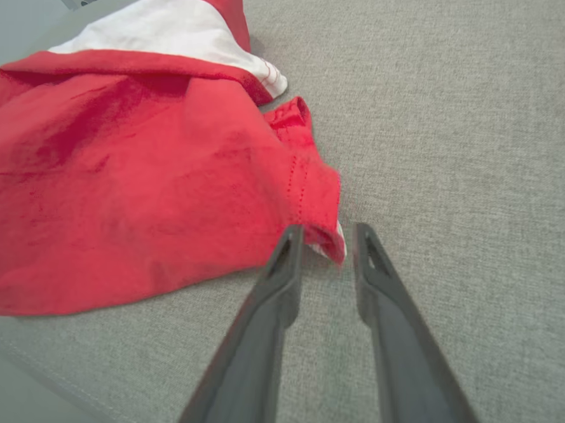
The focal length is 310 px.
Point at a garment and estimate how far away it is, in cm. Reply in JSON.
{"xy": [126, 185], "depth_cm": 16.6}
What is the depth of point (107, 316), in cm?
18.4
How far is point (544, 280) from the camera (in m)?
0.12
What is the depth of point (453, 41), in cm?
20.0
